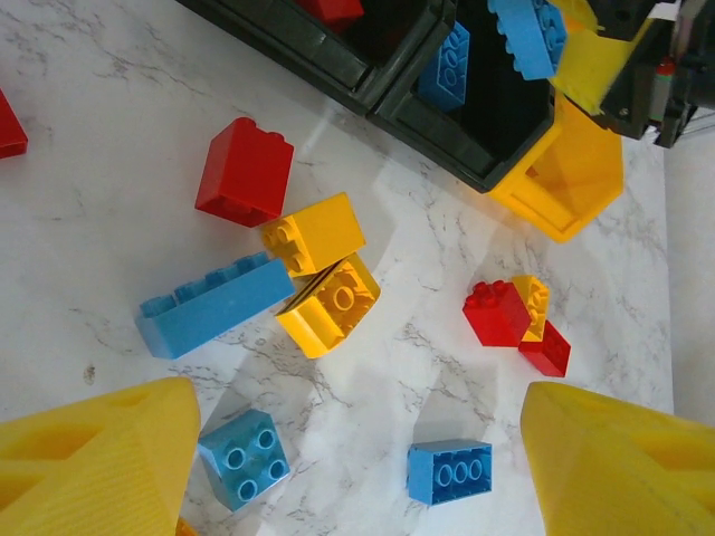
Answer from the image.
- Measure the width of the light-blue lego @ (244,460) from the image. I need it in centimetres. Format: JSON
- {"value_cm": 3.6}
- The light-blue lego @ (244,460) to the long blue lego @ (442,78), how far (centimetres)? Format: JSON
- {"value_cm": 27.6}
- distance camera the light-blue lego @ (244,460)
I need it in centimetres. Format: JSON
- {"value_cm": 19.3}
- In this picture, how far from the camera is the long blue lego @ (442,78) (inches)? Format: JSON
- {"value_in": 12.4}
